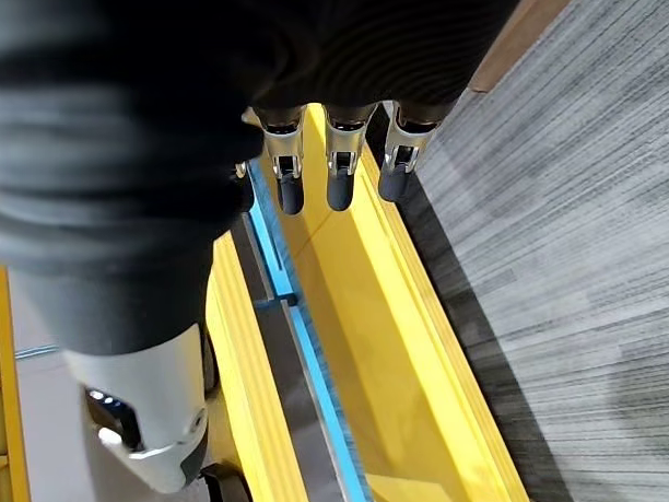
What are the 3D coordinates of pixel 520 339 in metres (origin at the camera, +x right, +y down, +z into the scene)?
(0.360, 0.172, 0.667)

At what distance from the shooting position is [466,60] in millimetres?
83

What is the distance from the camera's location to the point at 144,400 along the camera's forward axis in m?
0.071

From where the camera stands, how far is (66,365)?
3.172 feet

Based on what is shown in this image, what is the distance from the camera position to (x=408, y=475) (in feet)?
2.356

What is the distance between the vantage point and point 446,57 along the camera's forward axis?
0.262 feet

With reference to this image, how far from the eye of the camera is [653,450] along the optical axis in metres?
0.521

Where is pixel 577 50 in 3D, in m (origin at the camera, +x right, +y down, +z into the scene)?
(0.366, -0.301, 0.535)

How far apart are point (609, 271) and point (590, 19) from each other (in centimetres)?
37.5

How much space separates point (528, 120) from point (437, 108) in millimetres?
602

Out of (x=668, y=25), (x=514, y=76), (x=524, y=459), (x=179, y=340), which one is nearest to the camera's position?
(x=179, y=340)

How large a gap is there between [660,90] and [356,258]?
0.530 m

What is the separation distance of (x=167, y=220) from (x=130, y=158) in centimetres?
1.1

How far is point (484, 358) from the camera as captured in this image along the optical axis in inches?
29.01

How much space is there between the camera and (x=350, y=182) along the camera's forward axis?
185 mm

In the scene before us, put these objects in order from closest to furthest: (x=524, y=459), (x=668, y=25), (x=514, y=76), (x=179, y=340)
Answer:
(x=179, y=340), (x=668, y=25), (x=514, y=76), (x=524, y=459)

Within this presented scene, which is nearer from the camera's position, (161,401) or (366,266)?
(161,401)

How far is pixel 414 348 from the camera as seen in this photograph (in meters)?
0.636

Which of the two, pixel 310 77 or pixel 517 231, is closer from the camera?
pixel 310 77

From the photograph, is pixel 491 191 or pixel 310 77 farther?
pixel 491 191

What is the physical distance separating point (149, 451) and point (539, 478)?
850mm

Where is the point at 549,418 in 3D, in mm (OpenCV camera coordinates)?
(403, 315, 644)

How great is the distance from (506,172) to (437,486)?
608 millimetres
